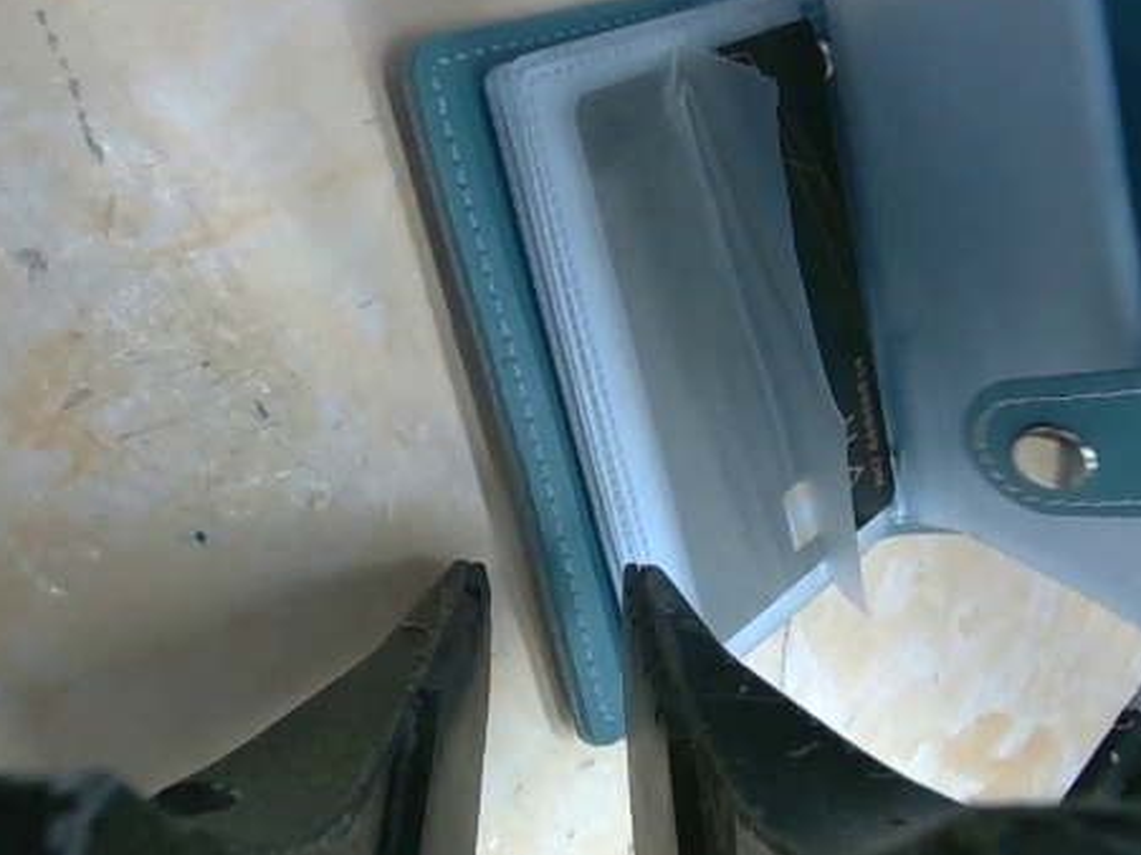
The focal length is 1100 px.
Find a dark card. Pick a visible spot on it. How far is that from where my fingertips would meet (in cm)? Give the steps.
Where the fingertips would meet: at (551, 592), depth ≈ 14.9 cm
Dark card: at (783, 51), depth ≈ 16.7 cm
Forward = object depth - fingertip depth = 16.7 - 14.9 = 1.8 cm
Right of the fingertips ≈ 3.5 cm
Down from the fingertips ≈ -8.0 cm
Distance = √(forward² + right² + down²) = √(1.8² + 3.5² + (-8.0)²) = 8.9 cm
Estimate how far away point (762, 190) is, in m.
0.168
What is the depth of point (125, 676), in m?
0.125
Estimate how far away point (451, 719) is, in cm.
10.6
